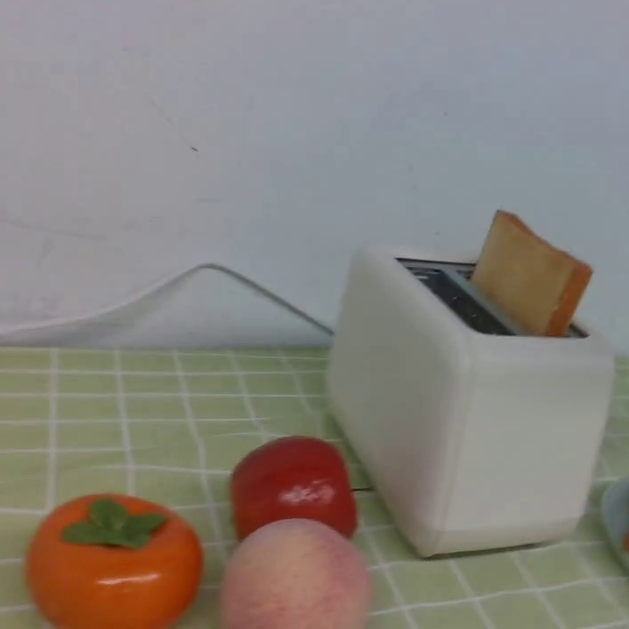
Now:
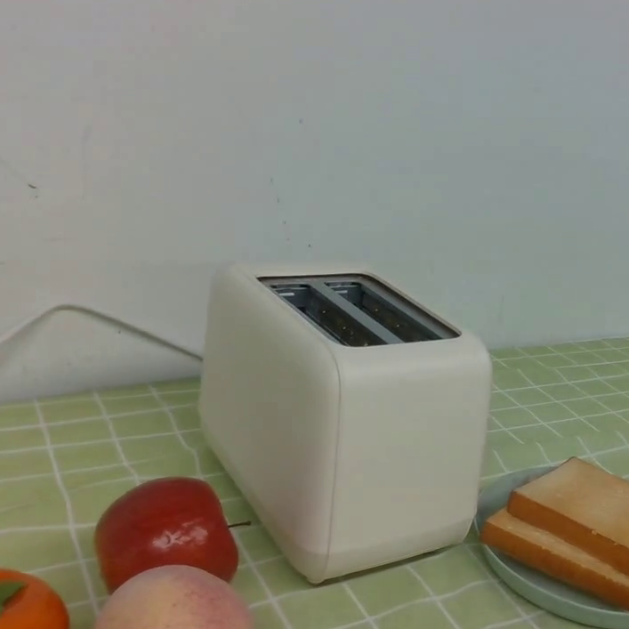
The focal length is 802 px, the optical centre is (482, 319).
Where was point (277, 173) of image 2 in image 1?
[417, 159]
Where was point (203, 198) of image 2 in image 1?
[346, 177]
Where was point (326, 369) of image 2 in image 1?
[457, 352]
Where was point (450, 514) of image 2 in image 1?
[559, 510]
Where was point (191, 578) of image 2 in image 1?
[321, 533]
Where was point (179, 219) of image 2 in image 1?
[322, 194]
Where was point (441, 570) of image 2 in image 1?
[545, 563]
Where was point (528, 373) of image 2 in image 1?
out of view
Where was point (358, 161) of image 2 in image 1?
[495, 155]
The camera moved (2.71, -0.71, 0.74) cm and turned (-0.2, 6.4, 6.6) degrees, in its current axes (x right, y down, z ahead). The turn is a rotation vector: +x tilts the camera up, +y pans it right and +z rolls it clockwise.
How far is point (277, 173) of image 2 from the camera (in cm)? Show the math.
In image 1: (417, 159)
Lens distortion: small
With the camera's turn undone = (417, 159) rotated by (0.2, -6.4, -6.6) degrees = (307, 167)
Shift in x = 307 - 277 = 30 px
Pixels from centre = 307 - 482 = -175 px
Depth = (focal length × move right - pixels from centre × move ahead) / shift = (802 × 2.71 - (-175) × 0.74) / 30 = (2173.42 - (-129.5)) / 30 = 2302.92 / 30 = 76.8 cm
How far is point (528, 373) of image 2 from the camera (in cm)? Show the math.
In image 1: out of view, so can't triangulate
Depth ≈ 93.3 cm
